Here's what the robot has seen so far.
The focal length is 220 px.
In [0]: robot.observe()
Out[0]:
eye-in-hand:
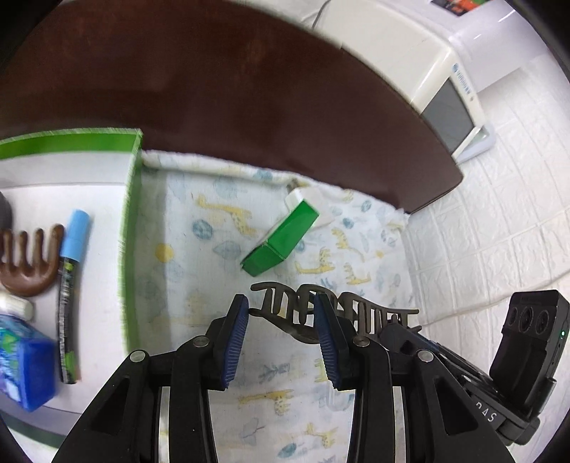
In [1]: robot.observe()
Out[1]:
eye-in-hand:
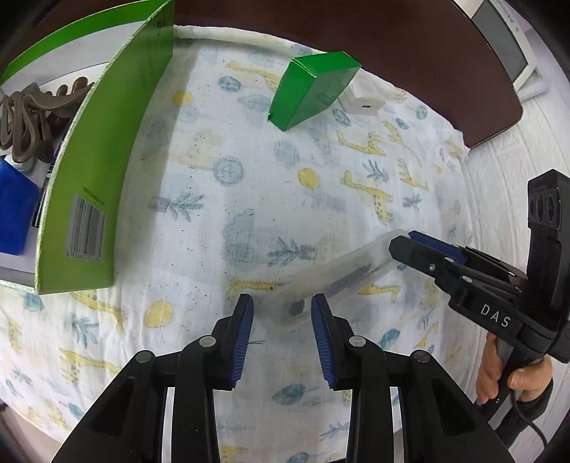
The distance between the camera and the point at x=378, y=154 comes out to 7 inches.
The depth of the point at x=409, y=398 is 2 inches.
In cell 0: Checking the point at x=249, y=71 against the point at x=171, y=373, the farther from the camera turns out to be the point at x=249, y=71.
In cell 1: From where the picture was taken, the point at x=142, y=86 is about 4 inches away.
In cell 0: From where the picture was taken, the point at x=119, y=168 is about 5 inches away.
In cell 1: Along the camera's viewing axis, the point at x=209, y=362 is 3 inches out.
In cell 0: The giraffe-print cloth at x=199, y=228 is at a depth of 6 inches.
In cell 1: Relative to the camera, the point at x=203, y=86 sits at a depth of 5 inches.
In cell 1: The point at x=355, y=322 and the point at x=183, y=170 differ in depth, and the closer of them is the point at x=183, y=170.
